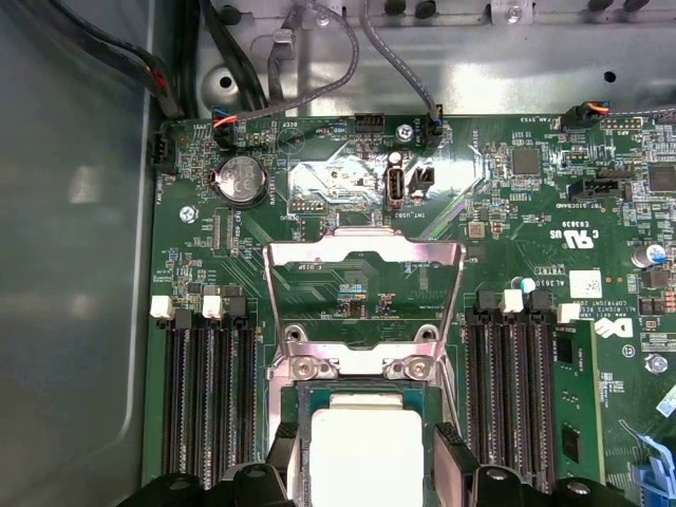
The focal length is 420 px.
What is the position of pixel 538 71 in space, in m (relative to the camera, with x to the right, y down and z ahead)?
(0.097, -0.090, 0.199)

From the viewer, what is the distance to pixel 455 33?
202 mm

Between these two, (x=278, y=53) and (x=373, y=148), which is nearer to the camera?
(x=373, y=148)

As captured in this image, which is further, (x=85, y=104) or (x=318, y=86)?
(x=318, y=86)

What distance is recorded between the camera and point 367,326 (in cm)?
17.5

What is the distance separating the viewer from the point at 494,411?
0.547 ft

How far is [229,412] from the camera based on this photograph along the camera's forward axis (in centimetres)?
17.1

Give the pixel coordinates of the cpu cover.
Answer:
(363, 254)

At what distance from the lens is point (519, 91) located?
198 mm

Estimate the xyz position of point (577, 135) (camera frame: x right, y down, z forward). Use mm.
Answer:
(105, -54, 181)

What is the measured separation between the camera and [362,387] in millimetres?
167

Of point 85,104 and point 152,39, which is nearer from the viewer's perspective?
point 85,104

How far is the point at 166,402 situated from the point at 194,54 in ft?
0.55

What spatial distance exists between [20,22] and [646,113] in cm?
23.2

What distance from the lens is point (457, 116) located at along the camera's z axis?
0.604ft

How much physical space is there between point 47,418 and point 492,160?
18.8 cm

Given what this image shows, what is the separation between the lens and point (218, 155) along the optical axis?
0.18 metres

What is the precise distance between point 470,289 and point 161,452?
144mm
